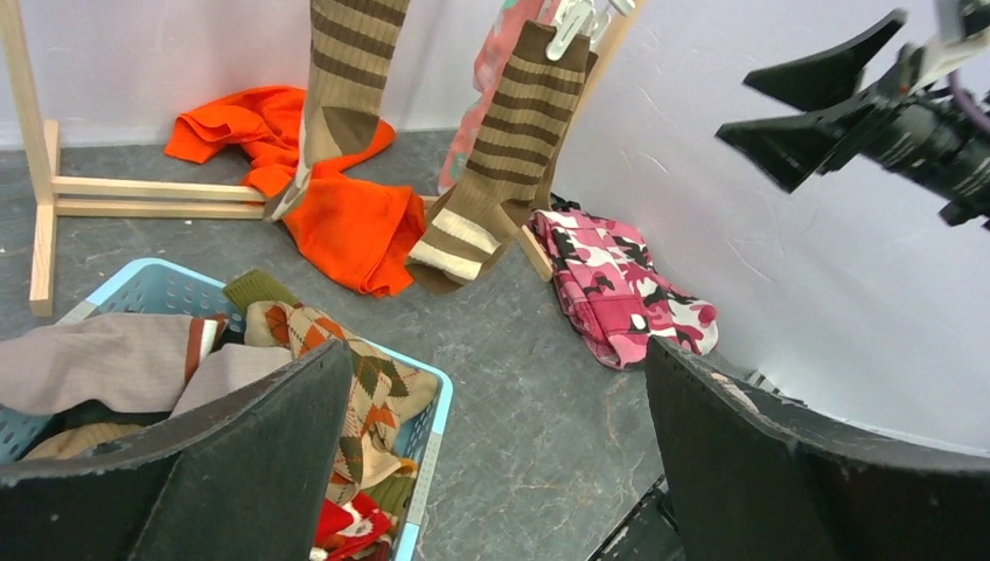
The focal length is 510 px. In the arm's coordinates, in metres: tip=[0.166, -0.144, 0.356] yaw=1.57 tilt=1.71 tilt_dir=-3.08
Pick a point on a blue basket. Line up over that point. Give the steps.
Blue basket: pixel (155, 286)
Where the gripper would land: below the image
Offset right in the image: about -0.204 m
Offset up in the image: about 0.225 m
Image right, in the arm's axes = (cos(yaw), sin(yaw)) = (cos(1.57), sin(1.57)) = (0.001, 1.000)
Image up, in the arm's axes = (-sin(yaw), cos(yaw)) = (-1.000, 0.001)
Move = offset right * image right + offset up * image up = -0.204 * (0.001, 1.000) + 0.225 * (-1.000, 0.001) = (-0.225, -0.204) m
Target = tip + move = (0.166, -0.144) + (-0.225, -0.204) = (-0.059, -0.348) m
Length of the move = sqrt((-0.225)^2 + (-0.204)^2) = 0.304 m
Lined up already (within 0.02 m)? 0.304 >= 0.02, so no
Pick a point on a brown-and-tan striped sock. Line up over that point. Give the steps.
Brown-and-tan striped sock: pixel (355, 26)
Where the gripper would land: below the image
Offset right in the image: about -0.100 m
Offset up in the image: about 0.296 m
Image right, in the arm's axes = (cos(yaw), sin(yaw)) = (cos(1.57), sin(1.57)) = (0.001, 1.000)
Image up, in the arm's axes = (-sin(yaw), cos(yaw)) = (-1.000, 0.001)
Move = offset right * image right + offset up * image up = -0.100 * (0.001, 1.000) + 0.296 * (-1.000, 0.001) = (-0.296, -0.100) m
Target = tip + move = (0.166, -0.144) + (-0.296, -0.100) = (-0.130, -0.244) m
Length of the move = sqrt((-0.296)^2 + (-0.100)^2) = 0.312 m
Lined up already (within 0.02 m)? 0.312 >= 0.02, so no
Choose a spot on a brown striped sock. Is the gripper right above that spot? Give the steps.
Brown striped sock: pixel (475, 216)
Where the gripper would land: below the image
Offset right in the image: about 0.054 m
Offset up in the image: about 0.355 m
Image right, in the arm's axes = (cos(yaw), sin(yaw)) = (cos(1.57), sin(1.57)) = (0.001, 1.000)
Image up, in the arm's axes = (-sin(yaw), cos(yaw)) = (-1.000, 0.001)
Move = offset right * image right + offset up * image up = 0.054 * (0.001, 1.000) + 0.355 * (-1.000, 0.001) = (-0.355, 0.054) m
Target = tip + move = (0.166, -0.144) + (-0.355, 0.054) = (-0.189, -0.090) m
Length of the move = sqrt((-0.355)^2 + 0.054^2) = 0.359 m
Lined up (within 0.02 m)? 0.359 >= 0.02, so no
